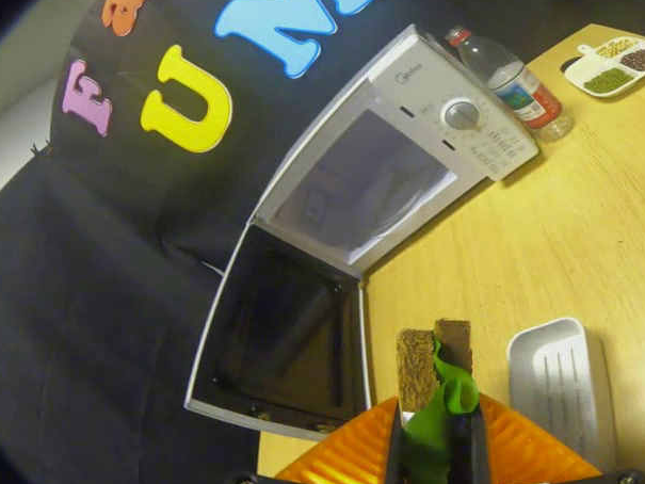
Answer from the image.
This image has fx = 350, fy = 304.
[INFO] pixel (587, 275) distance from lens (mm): 250
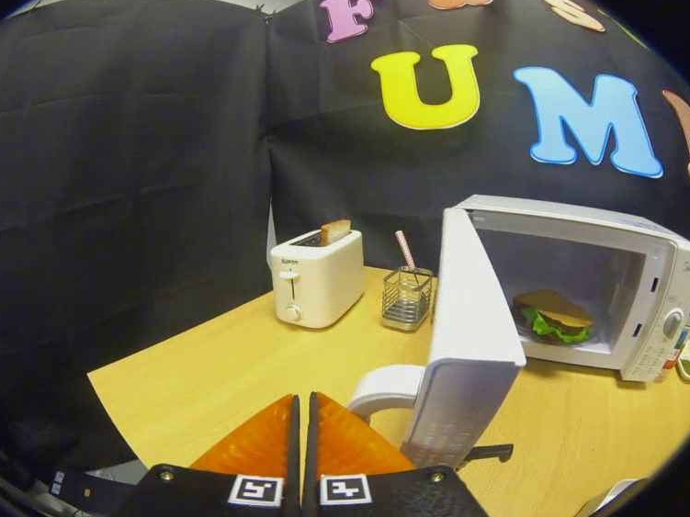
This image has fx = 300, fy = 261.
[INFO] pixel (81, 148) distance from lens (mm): 488
